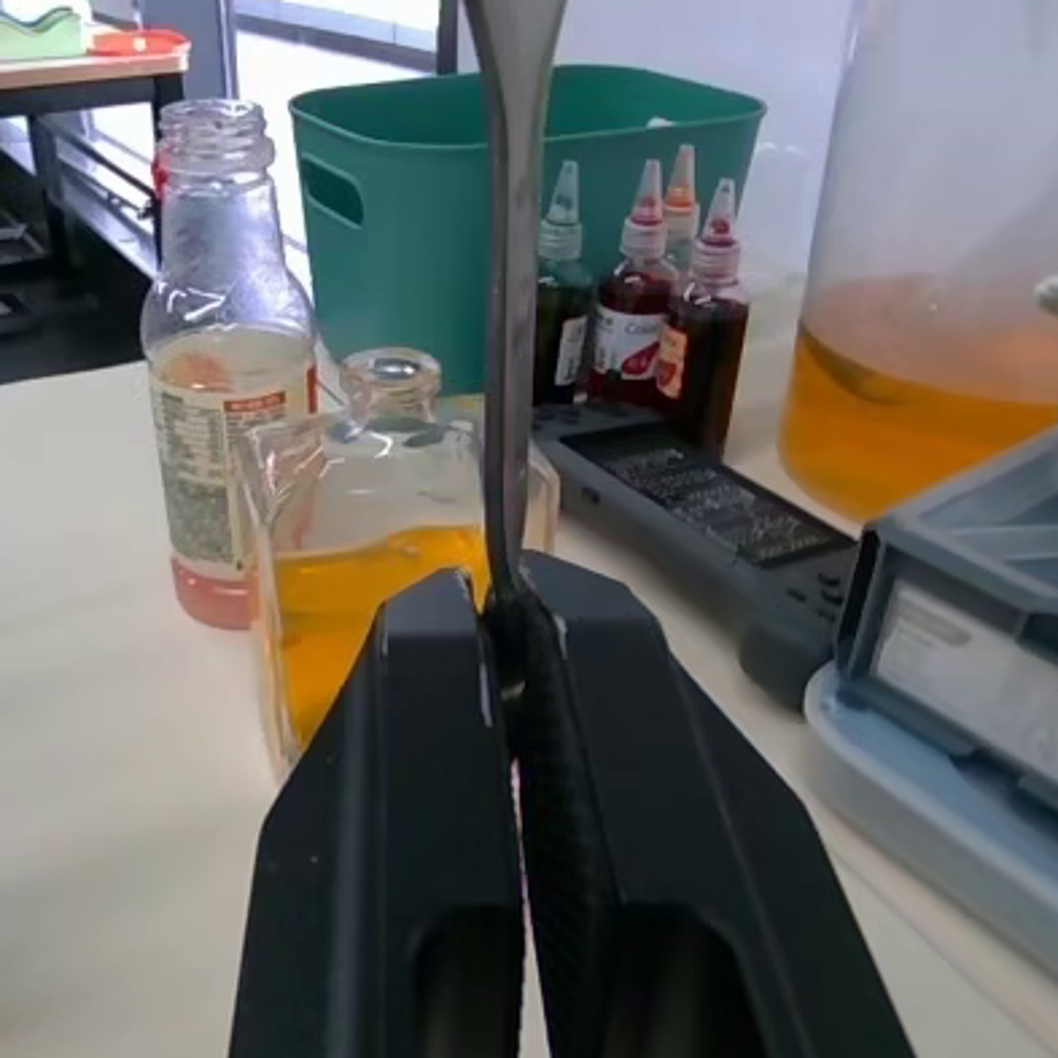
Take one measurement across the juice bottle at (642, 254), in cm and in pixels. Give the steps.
True span: about 11.5 cm
Opposite edges: (619, 400), (656, 166)
Span in pixels = sqrt((656 - 619)^2 + (400 - 166)^2) = 237 px
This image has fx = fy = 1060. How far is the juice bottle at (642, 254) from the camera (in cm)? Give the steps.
Distance = focal length * true span / span in pixels = 1060 * 11.5 / 237 = 51.4 cm
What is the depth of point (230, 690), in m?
0.40
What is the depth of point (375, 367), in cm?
31.5
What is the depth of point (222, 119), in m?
0.36
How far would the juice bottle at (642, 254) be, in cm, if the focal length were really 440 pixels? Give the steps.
Distance = focal length * true span / span in pixels = 440 * 11.5 / 237 = 21.4 cm
